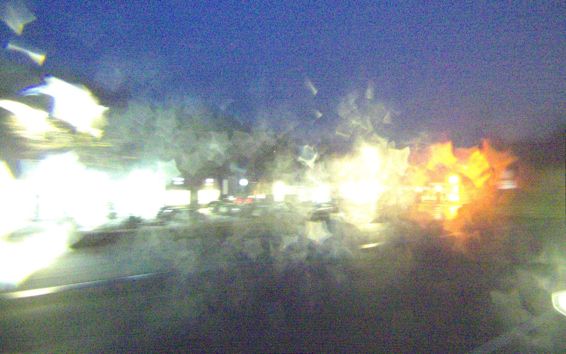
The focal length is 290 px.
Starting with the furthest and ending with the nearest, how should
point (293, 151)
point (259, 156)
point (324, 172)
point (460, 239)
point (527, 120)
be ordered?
point (324, 172)
point (293, 151)
point (259, 156)
point (527, 120)
point (460, 239)

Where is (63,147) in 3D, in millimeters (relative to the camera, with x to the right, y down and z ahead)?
(-17722, -2424, 23234)

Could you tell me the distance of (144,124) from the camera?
25304mm

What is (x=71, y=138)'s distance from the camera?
74.1 ft

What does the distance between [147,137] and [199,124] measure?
451 cm

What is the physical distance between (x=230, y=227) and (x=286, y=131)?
88.5 ft

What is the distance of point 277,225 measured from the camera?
9366 millimetres

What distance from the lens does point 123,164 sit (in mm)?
25593

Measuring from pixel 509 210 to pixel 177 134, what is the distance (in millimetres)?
25323

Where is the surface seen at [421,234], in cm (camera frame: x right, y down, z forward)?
(364, 141, 772)

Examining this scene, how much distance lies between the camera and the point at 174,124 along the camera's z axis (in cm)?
2849

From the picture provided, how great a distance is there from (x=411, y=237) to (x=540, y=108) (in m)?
12.9

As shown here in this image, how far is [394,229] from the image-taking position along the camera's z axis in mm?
8521

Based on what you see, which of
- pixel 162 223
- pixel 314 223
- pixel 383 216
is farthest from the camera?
pixel 383 216

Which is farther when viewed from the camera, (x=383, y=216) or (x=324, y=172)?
(x=324, y=172)

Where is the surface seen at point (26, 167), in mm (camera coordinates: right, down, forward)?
(-35497, -1538, 39854)

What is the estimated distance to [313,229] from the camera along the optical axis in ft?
27.7

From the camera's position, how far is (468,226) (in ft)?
29.8

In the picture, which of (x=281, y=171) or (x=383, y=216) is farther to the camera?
(x=281, y=171)

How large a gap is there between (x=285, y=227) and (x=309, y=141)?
33593mm

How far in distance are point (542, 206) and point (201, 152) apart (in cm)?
2569

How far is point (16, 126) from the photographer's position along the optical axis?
2030cm

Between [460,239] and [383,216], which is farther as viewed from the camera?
[383,216]
